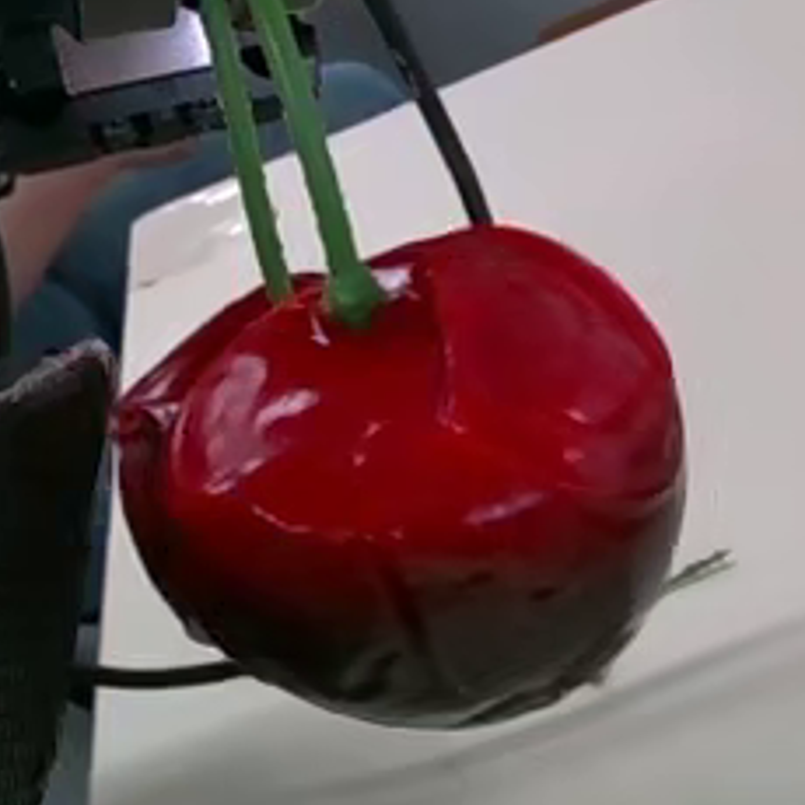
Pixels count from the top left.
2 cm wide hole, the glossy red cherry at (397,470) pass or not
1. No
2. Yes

1. No

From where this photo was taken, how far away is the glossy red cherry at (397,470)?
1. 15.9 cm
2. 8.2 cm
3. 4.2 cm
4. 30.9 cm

2. 8.2 cm

